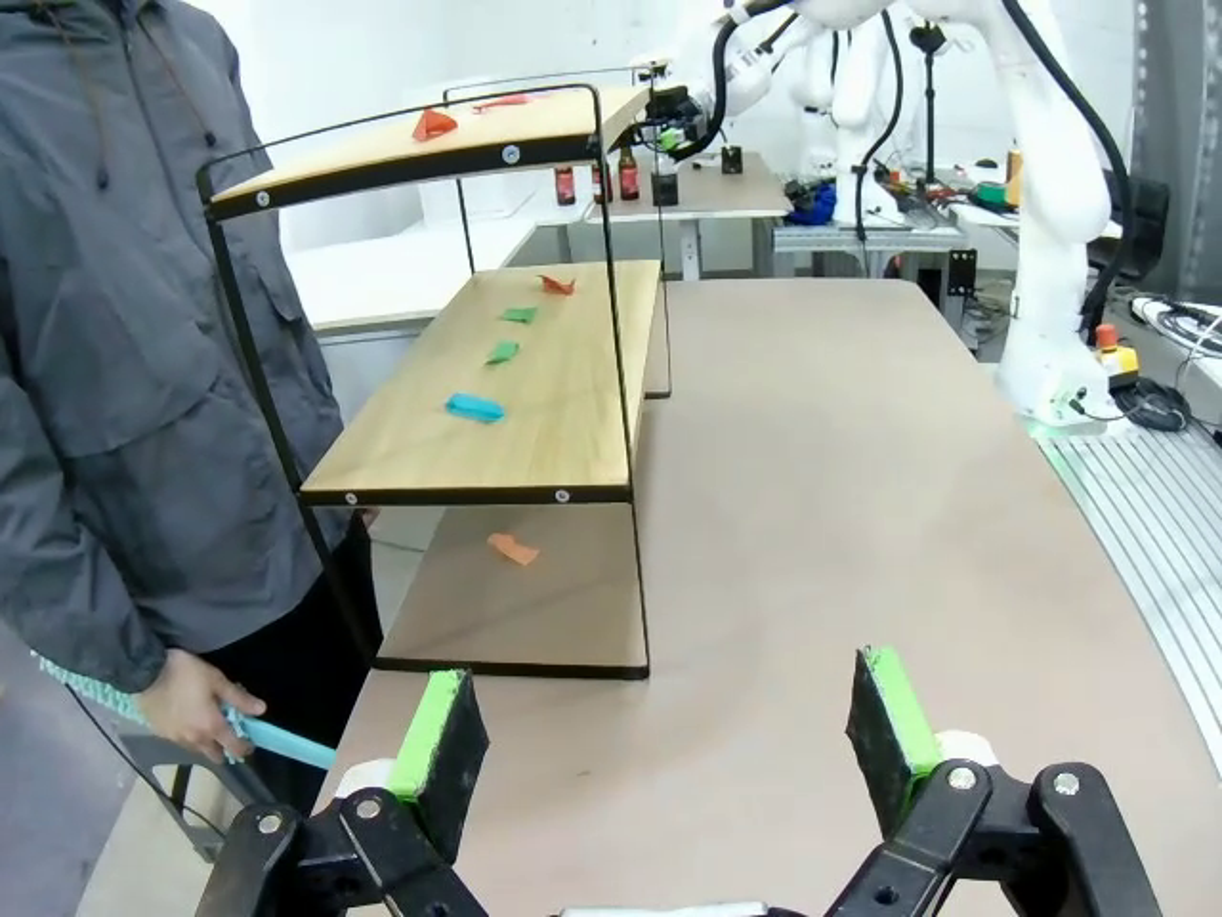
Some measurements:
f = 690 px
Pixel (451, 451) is 16.0 centimeters above the work surface.
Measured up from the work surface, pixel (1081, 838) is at 28.1 centimeters.
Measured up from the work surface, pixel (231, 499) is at 7.4 centimeters.
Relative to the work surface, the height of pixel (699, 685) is 0.0 centimeters.
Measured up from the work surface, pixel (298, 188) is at 33.3 centimeters.
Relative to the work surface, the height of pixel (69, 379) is 23.4 centimeters.
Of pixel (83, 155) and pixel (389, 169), pixel (389, 169) is lower.
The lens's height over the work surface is 36.8 centimeters.
